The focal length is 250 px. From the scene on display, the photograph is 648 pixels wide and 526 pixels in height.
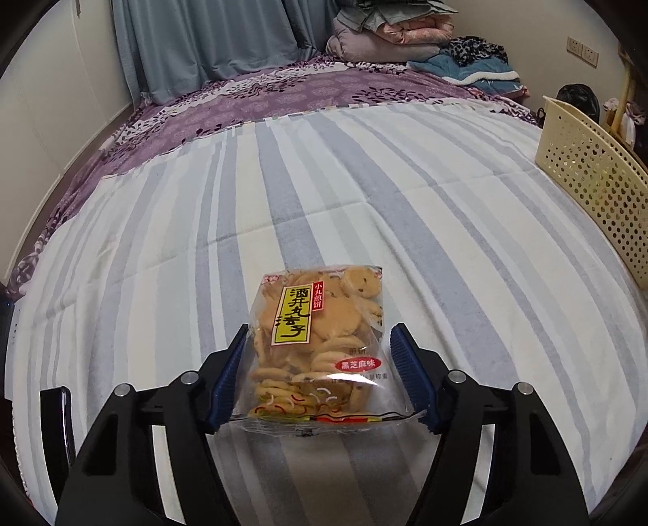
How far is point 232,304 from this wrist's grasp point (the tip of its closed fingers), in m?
0.068

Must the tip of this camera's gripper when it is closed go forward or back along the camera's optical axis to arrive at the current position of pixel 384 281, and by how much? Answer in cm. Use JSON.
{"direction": "forward", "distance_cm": 3.0}

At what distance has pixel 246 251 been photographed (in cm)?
18.7

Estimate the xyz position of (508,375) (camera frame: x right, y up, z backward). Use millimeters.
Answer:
(113, -66, -108)

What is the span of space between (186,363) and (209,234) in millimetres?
114

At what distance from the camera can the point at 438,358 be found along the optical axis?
0.275ft

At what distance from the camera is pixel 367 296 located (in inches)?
4.49

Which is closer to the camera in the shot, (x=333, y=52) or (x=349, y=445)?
(x=349, y=445)

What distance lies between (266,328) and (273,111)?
0.662 metres

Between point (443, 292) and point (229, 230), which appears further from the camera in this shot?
point (229, 230)

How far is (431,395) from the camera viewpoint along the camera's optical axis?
0.067 metres

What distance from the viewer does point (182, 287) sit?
17.3cm

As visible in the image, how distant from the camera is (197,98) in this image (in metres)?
0.824

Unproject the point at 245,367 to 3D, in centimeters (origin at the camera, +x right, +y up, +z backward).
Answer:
(-3.1, -4.2, -9.2)

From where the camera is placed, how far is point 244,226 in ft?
0.672

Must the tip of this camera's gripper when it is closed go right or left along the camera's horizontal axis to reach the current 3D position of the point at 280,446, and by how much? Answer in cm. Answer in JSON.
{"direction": "left", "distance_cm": 2.1}

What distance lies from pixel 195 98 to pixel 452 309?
4.039ft

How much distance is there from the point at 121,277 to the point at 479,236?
0.328m

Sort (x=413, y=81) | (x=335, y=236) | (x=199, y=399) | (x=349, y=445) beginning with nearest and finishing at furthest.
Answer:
(x=199, y=399), (x=349, y=445), (x=335, y=236), (x=413, y=81)

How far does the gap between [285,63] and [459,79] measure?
0.902 metres

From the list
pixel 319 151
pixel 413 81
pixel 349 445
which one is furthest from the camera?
pixel 413 81

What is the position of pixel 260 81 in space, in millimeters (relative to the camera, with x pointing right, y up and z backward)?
(-269, 811, -854)

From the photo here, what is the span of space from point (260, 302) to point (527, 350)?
0.168 meters

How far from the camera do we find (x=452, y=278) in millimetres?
155

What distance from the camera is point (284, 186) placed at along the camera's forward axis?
23.4 centimetres

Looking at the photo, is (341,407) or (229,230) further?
(229,230)

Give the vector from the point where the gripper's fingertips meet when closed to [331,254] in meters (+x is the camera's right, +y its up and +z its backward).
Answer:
(0.008, 0.042, -0.046)
